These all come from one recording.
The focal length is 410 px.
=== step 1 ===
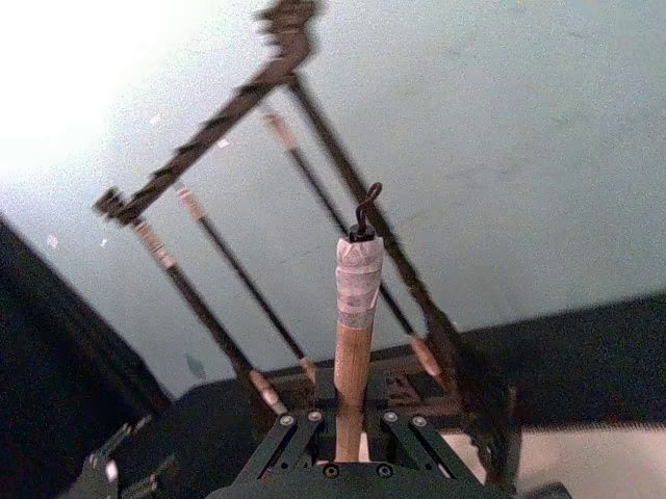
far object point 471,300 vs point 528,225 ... Point 471,300
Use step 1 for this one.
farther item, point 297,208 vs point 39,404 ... Point 39,404
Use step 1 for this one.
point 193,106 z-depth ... 20.9 inches
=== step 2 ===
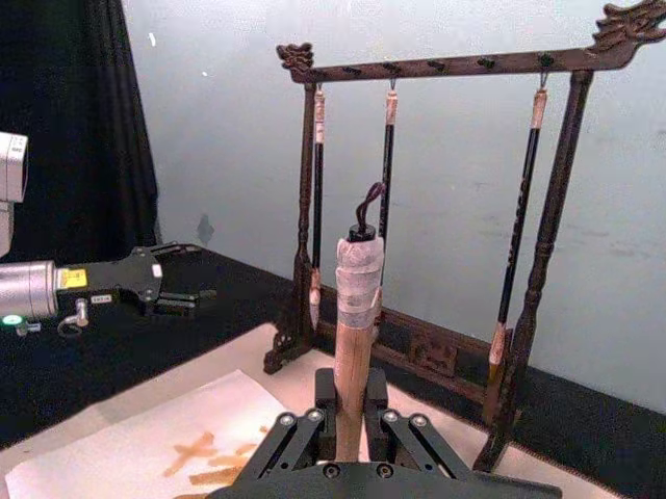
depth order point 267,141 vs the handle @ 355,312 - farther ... Point 267,141
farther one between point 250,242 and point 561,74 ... Point 250,242
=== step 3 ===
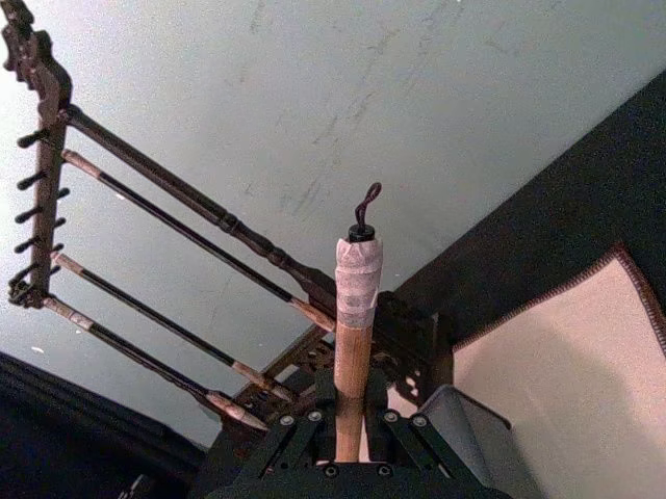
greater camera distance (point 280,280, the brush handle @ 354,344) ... Point 280,280
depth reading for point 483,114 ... 14.4 inches
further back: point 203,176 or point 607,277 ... Point 203,176
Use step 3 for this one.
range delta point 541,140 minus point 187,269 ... -9.7 inches
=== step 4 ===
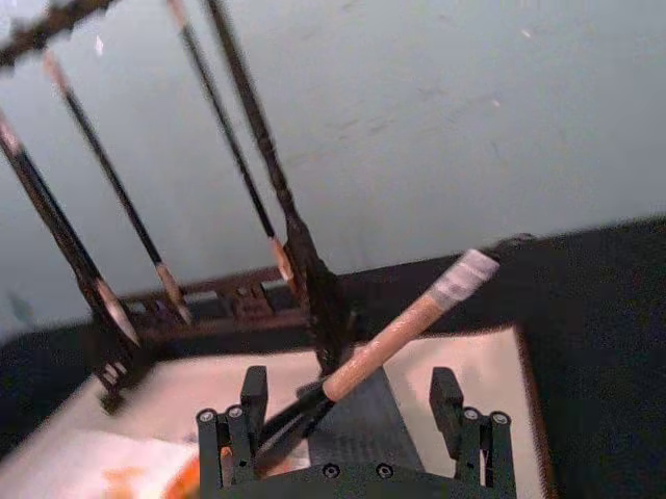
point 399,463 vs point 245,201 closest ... Point 399,463
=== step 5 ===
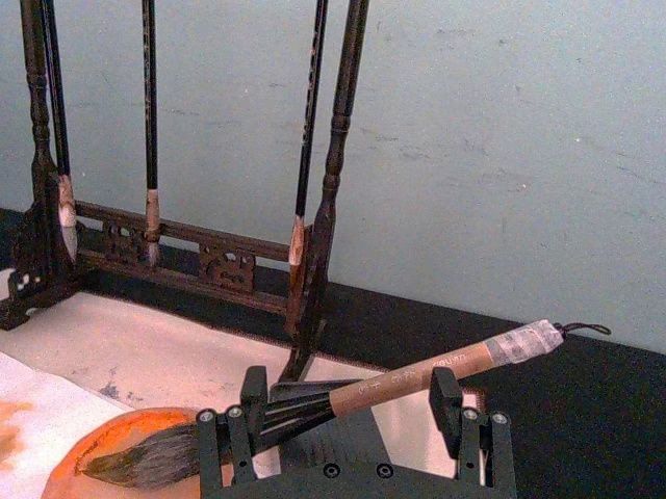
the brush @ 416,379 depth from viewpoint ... 7.9 inches
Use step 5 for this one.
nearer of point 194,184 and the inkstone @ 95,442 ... The inkstone @ 95,442
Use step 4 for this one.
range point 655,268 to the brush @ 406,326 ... 10.7 inches
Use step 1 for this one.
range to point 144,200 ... 15.2 inches
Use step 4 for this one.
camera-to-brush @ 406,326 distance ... 8.2 inches
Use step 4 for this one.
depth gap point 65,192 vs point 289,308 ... 8.4 inches
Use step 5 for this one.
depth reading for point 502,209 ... 17.4 inches
